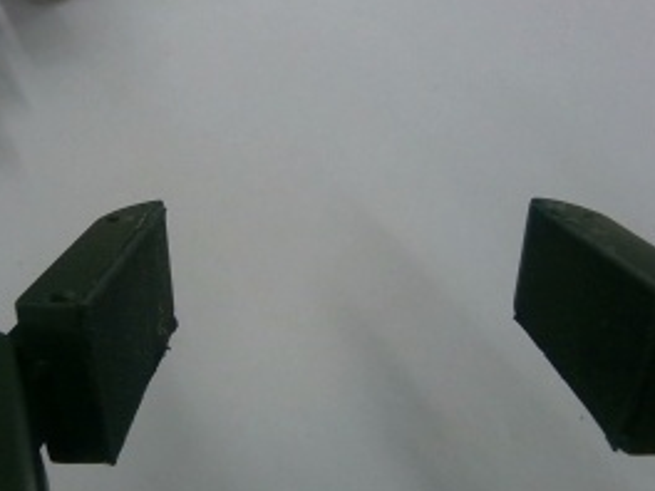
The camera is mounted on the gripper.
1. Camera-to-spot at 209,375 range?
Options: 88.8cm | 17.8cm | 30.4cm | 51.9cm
17.8cm
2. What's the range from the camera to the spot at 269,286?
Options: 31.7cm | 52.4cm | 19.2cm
19.2cm
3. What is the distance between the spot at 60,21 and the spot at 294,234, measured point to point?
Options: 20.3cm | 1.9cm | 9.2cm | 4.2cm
20.3cm
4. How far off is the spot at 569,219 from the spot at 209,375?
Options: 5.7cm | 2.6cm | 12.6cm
12.6cm
